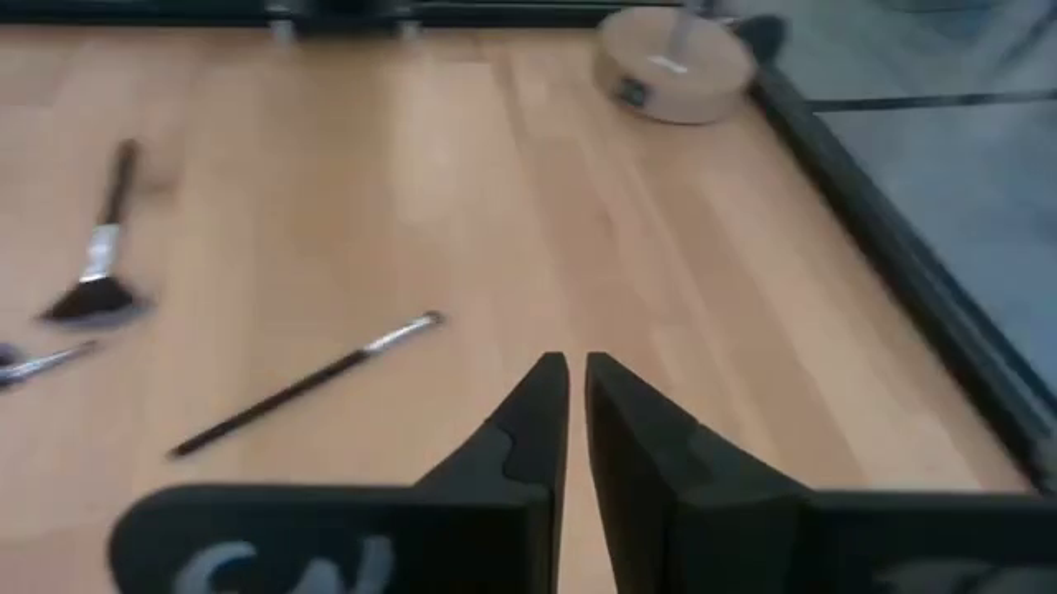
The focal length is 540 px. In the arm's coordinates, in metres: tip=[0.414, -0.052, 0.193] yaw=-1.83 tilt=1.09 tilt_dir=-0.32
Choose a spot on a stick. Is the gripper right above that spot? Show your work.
Stick: pixel (306, 383)
Spot straight below the gripper: below the image
Error right in the image ~ -0.109 m
Error up in the image ~ 0.094 m
Image right, in the arm's axes = (cos(yaw), sin(yaw)) = (cos(-1.83), sin(-1.83)) = (-0.256, -0.967)
Image up, in the arm's axes = (-sin(yaw), cos(yaw)) = (0.967, -0.256)
Move = error right * image right + error up * image up = -0.109 * (-0.256, -0.967) + 0.094 * (0.967, -0.256) = (0.119, 0.081) m
New position = tip + move = (0.414, -0.052) + (0.119, 0.081) = (0.533, 0.029) m
Length of the move = sqrt(0.119**2 + 0.081**2) = 0.144 m
Lined up (within 0.02 m)? 0.144 >= 0.02, so no
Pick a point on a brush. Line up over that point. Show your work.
Brush: pixel (101, 248)
Spot straight below the gripper: below the image
Error right in the image ~ -0.251 m
Error up in the image ~ 0.174 m
Image right, in the arm's axes = (cos(yaw), sin(yaw)) = (cos(-1.83), sin(-1.83)) = (-0.256, -0.967)
Image up, in the arm's axes = (-sin(yaw), cos(yaw)) = (0.967, -0.256)
Move = error right * image right + error up * image up = -0.251 * (-0.256, -0.967) + 0.174 * (0.967, -0.256) = (0.233, 0.198) m
New position = tip + move = (0.414, -0.052) + (0.233, 0.198) = (0.647, 0.146) m
Length of the move = sqrt(0.233**2 + 0.198**2) = 0.306 m
Already lined up (within 0.02 m)? 0.306 >= 0.02, so no
